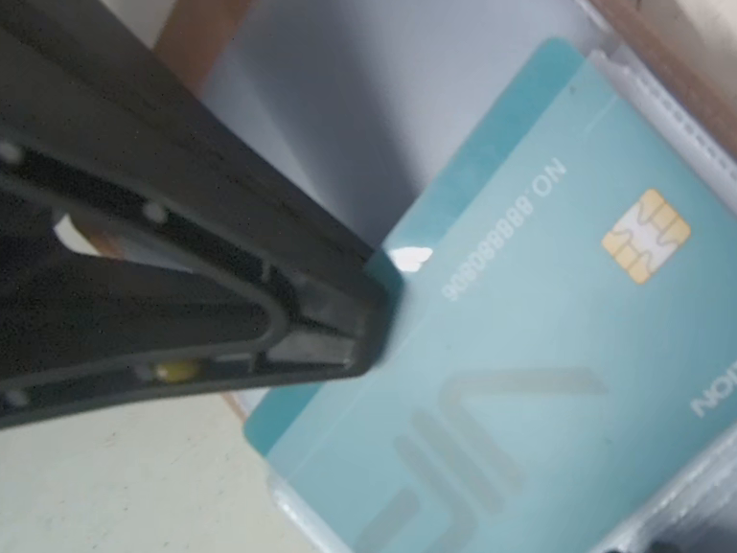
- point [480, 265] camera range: 10 centimeters
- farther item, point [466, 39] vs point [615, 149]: Point [466, 39]
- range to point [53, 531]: 20 centimeters
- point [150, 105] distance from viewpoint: 11 centimeters
